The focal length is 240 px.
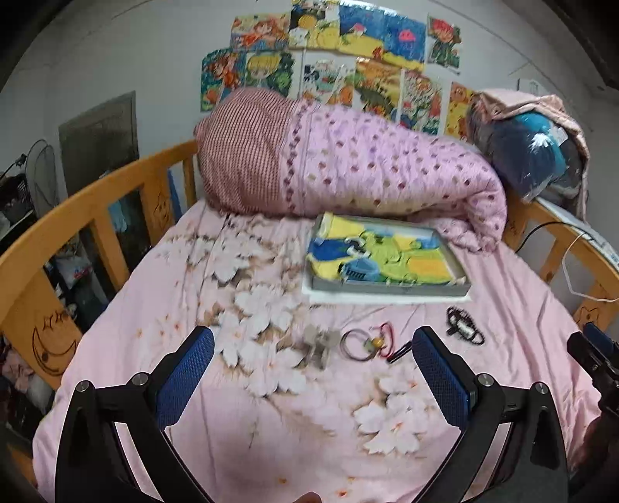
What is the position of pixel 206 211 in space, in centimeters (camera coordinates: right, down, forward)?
(-31.0, -14.5, 64.7)

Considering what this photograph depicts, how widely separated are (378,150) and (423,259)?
312mm

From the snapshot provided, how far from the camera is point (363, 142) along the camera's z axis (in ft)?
1.915

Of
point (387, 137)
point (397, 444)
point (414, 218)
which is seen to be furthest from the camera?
point (414, 218)

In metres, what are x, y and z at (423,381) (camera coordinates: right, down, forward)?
(0.170, 0.182, 0.297)

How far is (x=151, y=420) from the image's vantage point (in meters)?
0.045

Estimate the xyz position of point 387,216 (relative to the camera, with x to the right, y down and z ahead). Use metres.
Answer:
(0.217, -0.125, 0.640)

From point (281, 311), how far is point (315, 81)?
116.7 cm

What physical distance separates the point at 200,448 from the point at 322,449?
145 mm

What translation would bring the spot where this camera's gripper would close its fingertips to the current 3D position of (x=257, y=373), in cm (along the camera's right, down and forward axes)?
(-7.3, 12.1, 16.7)

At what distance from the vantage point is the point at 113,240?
34.2 centimetres

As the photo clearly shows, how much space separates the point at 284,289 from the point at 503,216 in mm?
673

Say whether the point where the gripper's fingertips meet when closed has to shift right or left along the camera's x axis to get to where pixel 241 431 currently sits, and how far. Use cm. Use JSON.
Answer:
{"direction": "left", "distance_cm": 8.3}

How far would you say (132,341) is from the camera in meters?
0.280

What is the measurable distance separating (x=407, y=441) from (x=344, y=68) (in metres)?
1.423

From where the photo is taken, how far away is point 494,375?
28.1 centimetres

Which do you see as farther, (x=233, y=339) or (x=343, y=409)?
(x=233, y=339)

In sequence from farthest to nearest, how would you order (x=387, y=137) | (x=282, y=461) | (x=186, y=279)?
(x=387, y=137), (x=186, y=279), (x=282, y=461)

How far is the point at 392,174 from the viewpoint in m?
0.553

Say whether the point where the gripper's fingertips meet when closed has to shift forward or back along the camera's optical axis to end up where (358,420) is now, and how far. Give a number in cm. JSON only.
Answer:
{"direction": "forward", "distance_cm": 11.9}

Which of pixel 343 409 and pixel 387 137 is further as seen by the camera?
pixel 387 137

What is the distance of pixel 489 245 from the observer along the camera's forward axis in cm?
57.1

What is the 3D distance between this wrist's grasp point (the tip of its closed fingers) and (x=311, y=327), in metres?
0.202

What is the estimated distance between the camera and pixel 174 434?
0.197 metres

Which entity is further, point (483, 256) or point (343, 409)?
point (483, 256)

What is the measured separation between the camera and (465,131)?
109.8 cm

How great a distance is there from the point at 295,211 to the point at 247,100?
0.403 metres
